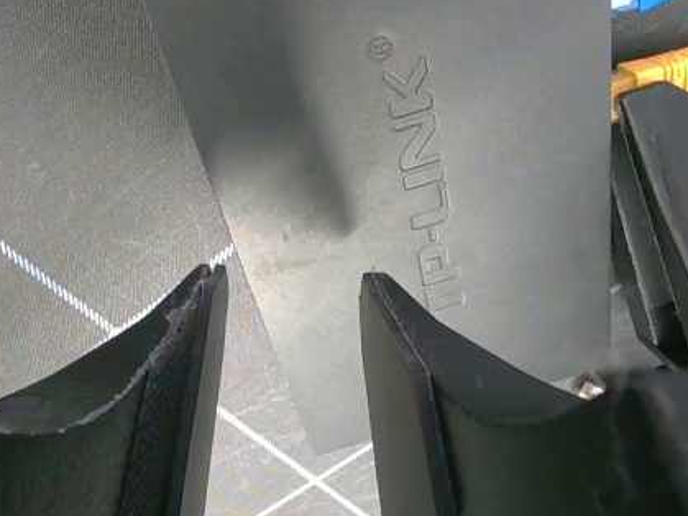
> Which of the two, the point at <511, 56> or the point at <256, 276>, is further from the camera?
That would be the point at <256, 276>.
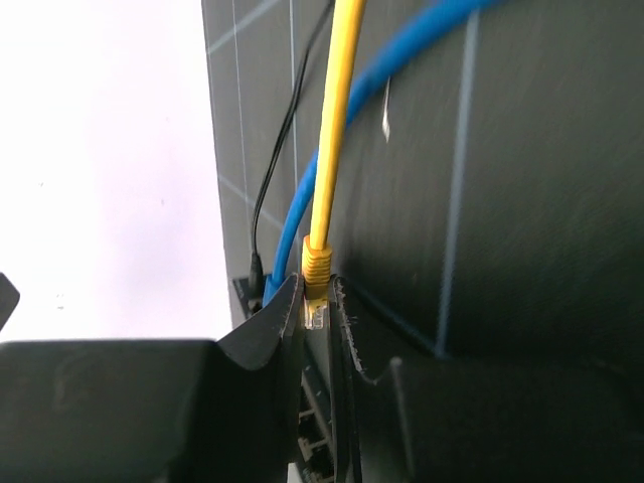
> Which of the two, the point at <286, 122> or the point at <23, 181>, is further from the camera?
That would be the point at <23, 181>.
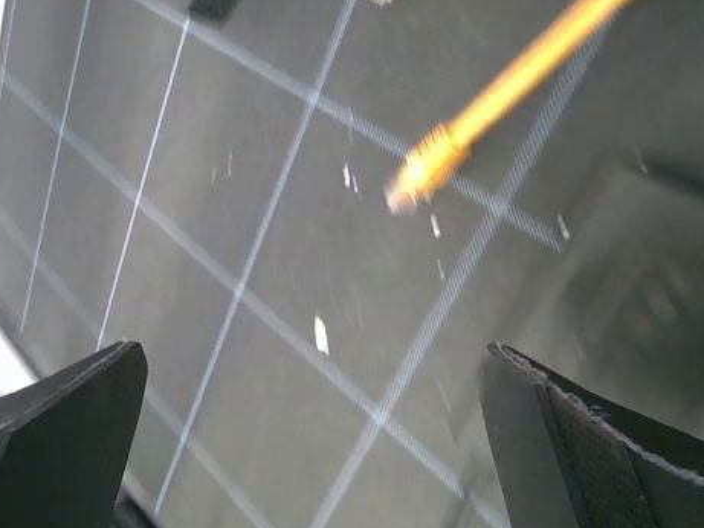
> Which of the two, the point at <249, 289> or the point at <582, 475>, is further from the camera?
That would be the point at <249, 289>.
